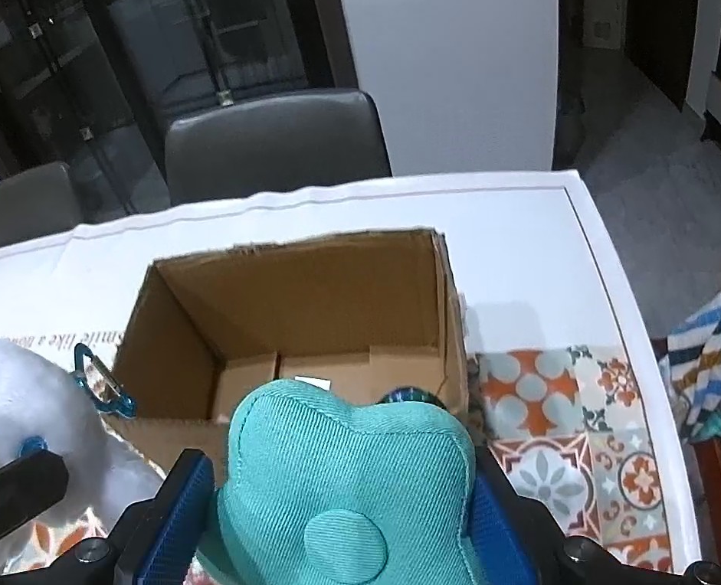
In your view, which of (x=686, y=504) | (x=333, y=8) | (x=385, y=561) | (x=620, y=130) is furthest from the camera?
(x=620, y=130)

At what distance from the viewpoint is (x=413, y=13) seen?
1.136 m

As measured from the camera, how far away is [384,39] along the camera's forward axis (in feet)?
3.943

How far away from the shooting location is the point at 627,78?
89.13 inches

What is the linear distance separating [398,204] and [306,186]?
0.569 feet

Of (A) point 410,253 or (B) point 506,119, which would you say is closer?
(A) point 410,253

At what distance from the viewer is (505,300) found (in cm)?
47.3

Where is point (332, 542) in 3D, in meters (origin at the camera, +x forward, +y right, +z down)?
(0.096, -0.006, 0.056)

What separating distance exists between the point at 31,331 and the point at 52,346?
0.251 ft

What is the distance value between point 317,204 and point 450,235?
199 millimetres

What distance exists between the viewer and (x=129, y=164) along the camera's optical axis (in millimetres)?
1810

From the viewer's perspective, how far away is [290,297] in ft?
1.332

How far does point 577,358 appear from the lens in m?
0.408

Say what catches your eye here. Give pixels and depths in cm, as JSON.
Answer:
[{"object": "teal cushion", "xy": [351, 521], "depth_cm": 9.7}, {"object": "open cardboard box", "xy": [297, 307], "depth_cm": 41.4}]

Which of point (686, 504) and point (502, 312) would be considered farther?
point (502, 312)

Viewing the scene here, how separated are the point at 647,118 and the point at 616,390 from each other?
2.206 m

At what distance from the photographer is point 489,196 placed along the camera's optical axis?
0.592 meters

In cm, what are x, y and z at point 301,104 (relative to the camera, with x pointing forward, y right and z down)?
(66.6, -8.5, -28.3)
